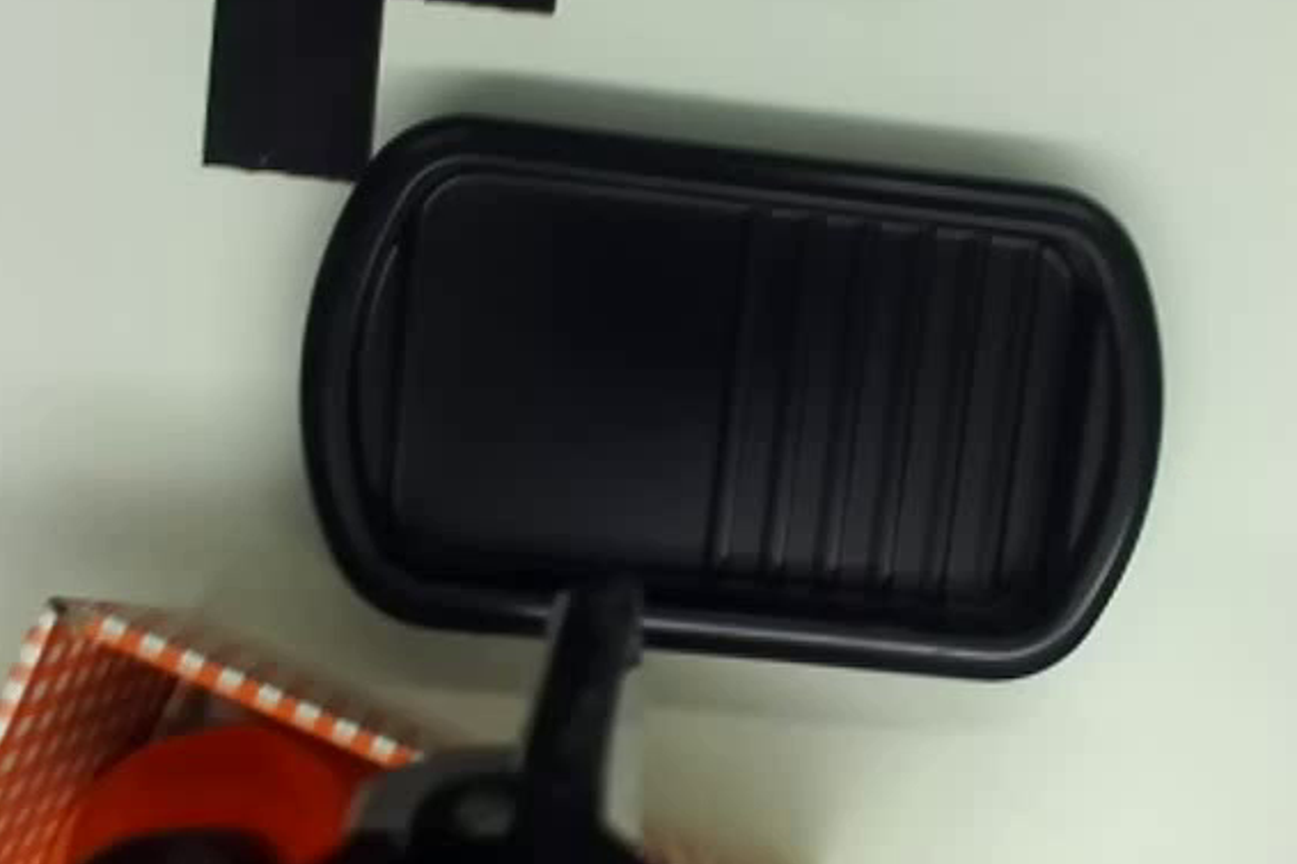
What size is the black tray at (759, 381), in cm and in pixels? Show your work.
Actual size ~ 25.4 cm
Edges: (306, 358), (1154, 438)
Size in pixels = sqrt((1154 - 306)**2 + (438 - 358)**2) = 852 px
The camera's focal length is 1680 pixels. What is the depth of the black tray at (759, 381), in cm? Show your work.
Depth = focal length * actual size / size in pixels = 1680 * 25.4 / 852 = 50.1 cm
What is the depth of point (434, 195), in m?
0.506
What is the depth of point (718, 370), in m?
0.525
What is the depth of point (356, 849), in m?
0.120
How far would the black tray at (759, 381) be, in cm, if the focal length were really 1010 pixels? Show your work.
Depth = focal length * actual size / size in pixels = 1010 * 25.4 / 852 = 30.1 cm
